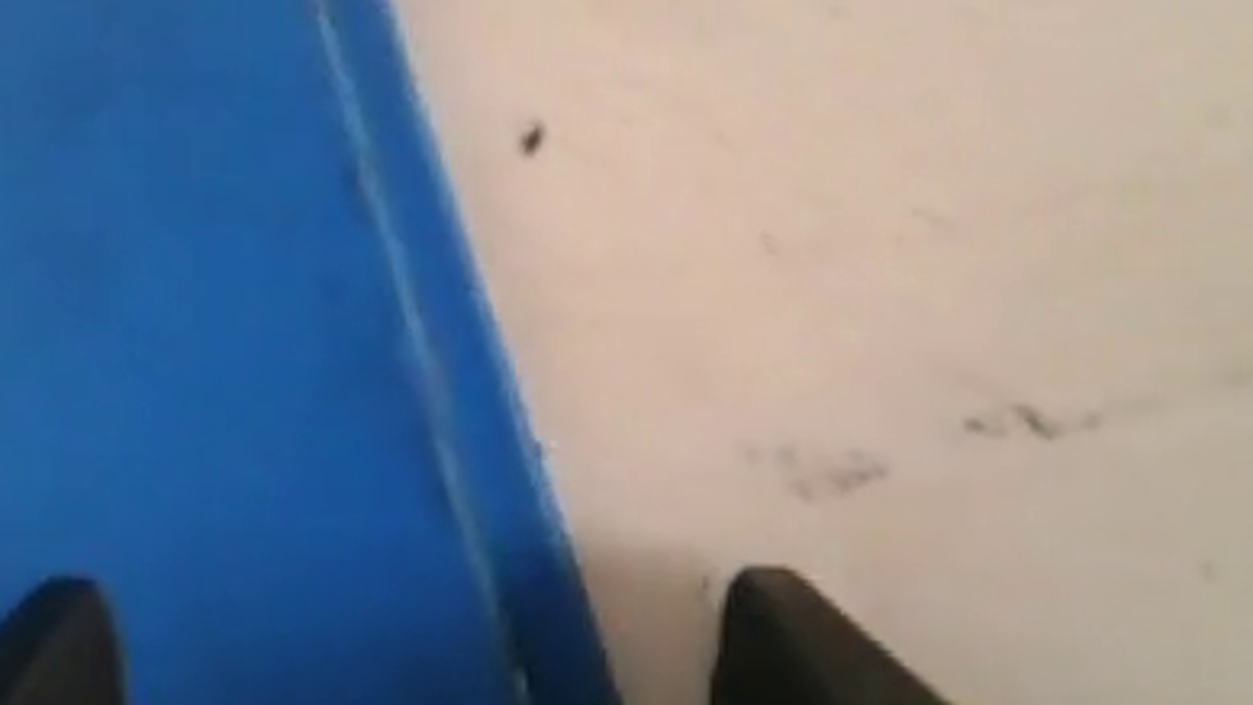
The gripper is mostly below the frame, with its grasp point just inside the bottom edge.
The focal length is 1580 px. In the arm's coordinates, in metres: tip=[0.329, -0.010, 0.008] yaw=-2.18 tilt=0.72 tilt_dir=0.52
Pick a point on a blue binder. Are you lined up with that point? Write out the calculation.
Blue binder: pixel (17, 397)
Where the gripper would land if it went straight down: (512, 645)
Offset right in the picture ≈ -0.062 m
Offset up in the picture ≈ 0.013 m
Picture right, in the arm's axes = (cos(yaw), sin(yaw)) = (cos(-2.18), sin(-2.18)) = (-0.572, -0.820)
Picture up, in the arm's axes = (-sin(yaw), cos(yaw)) = (0.820, -0.572)
Move = offset right * picture right + offset up * picture up = -0.062 * (-0.572, -0.820) + 0.013 * (0.820, -0.572) = (0.046, 0.043) m
Target = tip + move = (0.329, -0.010) + (0.046, 0.043) = (0.375, 0.033) m
Distance to move = sqrt(0.046^2 + 0.043^2) = 0.063 m
Lined up (within 0.02 m)? 0.063 >= 0.02, so no
